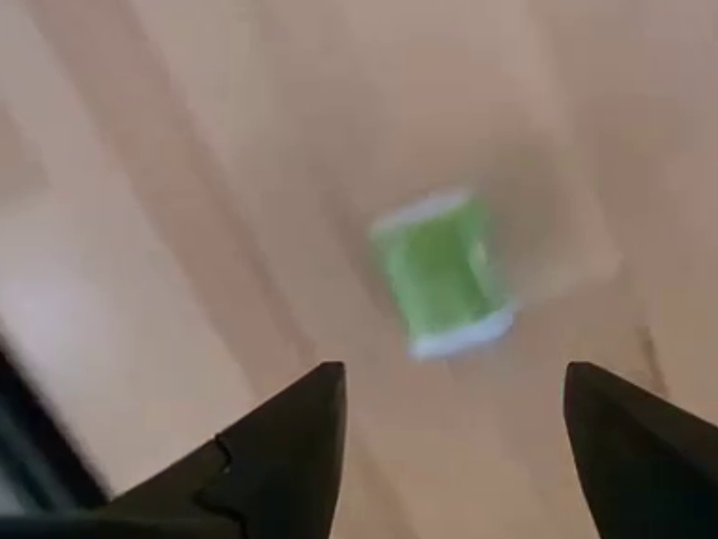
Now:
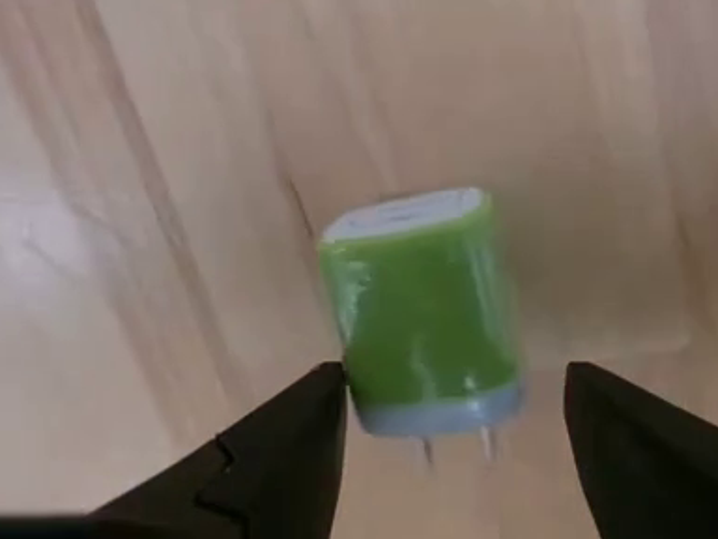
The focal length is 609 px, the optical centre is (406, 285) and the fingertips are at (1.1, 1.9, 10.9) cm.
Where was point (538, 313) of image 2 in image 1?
[513, 255]
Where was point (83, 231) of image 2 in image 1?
[181, 255]
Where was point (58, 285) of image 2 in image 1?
[164, 296]
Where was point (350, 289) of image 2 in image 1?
[387, 268]
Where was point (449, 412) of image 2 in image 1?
[463, 338]
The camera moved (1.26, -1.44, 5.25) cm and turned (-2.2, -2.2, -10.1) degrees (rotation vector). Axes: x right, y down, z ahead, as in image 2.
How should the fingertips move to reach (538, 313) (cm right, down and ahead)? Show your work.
Match in image 1: (513, 255)
Lens distortion: small
With the camera's turn undone = (513, 255) rotated by (2.2, 2.2, 10.1) degrees = (543, 253)
Parallax in y = 253 - 313 = -60 px
Pixels from centre = 253 - 285 = -32 px
Depth = (focal length · move down - pixels from centre · move ahead) / parallax = (609 · (-1.44) - (-32) · 5.25) / (-60) = (-876.96 - (-168)) / (-60) = -708.96 / (-60) = 11.8 cm
Right of the camera = (x - centre x) · depth / focal length = (538 - 406) · 11.8 / 609 = 2.6 cm
Down from the camera = (y - centre y) · depth / focal length = (313 - 285) · 11.8 / 609 = 0.5 cm
From the fingertips = (right, down, depth) - fingertips = (2.6, 0.5, 11.8) - (1.1, 1.9, 10.9) = (1.5, -1.4, 0.9) cm
Between the fingers? maybe
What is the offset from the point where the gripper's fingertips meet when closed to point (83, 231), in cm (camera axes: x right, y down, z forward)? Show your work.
Match in image 1: (181, 255)
Lens distortion: small
With the camera's turn undone = (181, 255) rotated by (2.2, 2.2, 10.1) degrees = (217, 196)
Parallax in x = 217 - 83 = 134 px
Pixels from centre = 217 - 406 = -189 px
Depth = (focal length · move right - pixels from centre · move ahead) / parallax = (609 · 1.26 - (-189) · 5.25) / 134 = (767.34 - (-992.25)) / 134 = 1759.59 / 134 = 13.1 cm
Right of the camera = (x - centre x) · depth / focal length = (83 - 406) · 13.1 / 609 = -6.9 cm
Down from the camera = (y - centre y) · depth / focal length = (231 - 285) · 13.1 / 609 = -1.2 cm
From the fingertips = (right, down, depth) - fingertips = (-6.9, -1.2, 13.1) - (1.1, 1.9, 10.9) = (-8.0, -3.1, 2.2) cm
Between the fingers? no
